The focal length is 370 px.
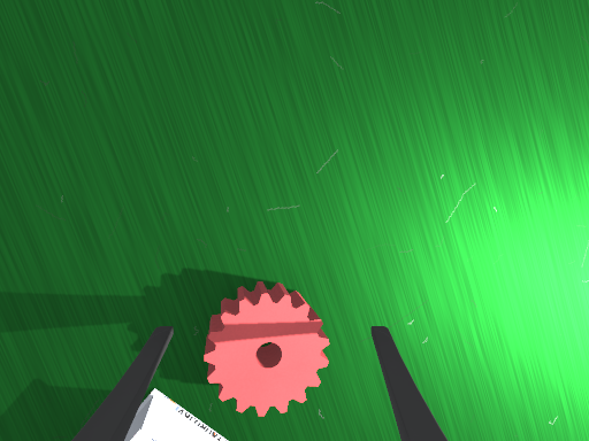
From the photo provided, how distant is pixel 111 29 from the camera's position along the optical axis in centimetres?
15.2

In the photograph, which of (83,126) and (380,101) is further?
(380,101)

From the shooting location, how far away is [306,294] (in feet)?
0.57

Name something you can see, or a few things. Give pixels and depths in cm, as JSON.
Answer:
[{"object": "gear", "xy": [270, 364], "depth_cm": 15.2}]

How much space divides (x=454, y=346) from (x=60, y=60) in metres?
0.22

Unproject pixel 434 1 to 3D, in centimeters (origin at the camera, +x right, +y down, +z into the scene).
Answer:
(6.6, -10.3, 17.6)

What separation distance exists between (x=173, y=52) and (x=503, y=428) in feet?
0.80

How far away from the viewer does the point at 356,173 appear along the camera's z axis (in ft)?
0.57

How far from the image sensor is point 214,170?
16.2cm

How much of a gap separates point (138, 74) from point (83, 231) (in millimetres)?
69

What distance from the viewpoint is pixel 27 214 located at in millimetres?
150

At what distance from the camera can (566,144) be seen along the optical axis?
0.635 ft

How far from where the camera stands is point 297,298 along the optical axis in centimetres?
16.1

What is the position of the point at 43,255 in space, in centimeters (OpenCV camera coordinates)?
(-10.2, 1.4, 15.2)

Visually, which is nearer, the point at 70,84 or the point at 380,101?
the point at 70,84

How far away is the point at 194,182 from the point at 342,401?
124 millimetres

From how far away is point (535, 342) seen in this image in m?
0.20
